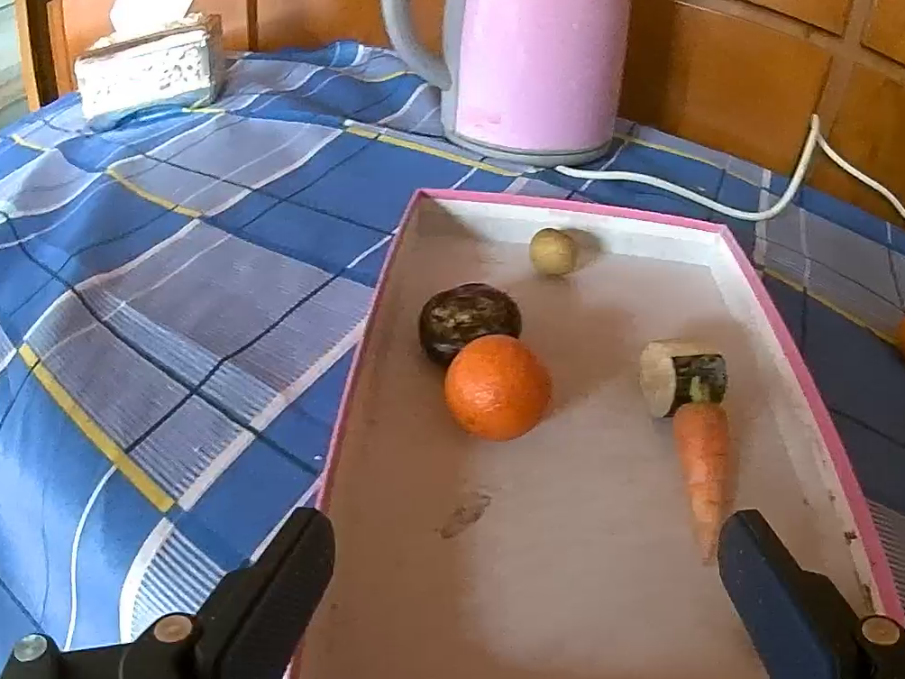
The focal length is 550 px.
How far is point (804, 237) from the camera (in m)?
0.402
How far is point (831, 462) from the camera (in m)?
0.196
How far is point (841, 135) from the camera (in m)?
0.459
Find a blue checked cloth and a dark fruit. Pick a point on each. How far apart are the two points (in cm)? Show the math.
Blue checked cloth: pixel (131, 315), depth ~ 24.3 cm
Dark fruit: pixel (471, 311), depth ~ 23.5 cm
Difference in the image plane ~ 19.0 cm
Depth difference = 24.3 - 23.5 = 0.8 cm
Distance = sqrt(difference in the image plane**2 + depth difference**2) = sqrt(19.0**2 + 0.8**2) = 19.0 cm
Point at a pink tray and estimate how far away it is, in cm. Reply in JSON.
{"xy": [541, 677], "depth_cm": 15.0}
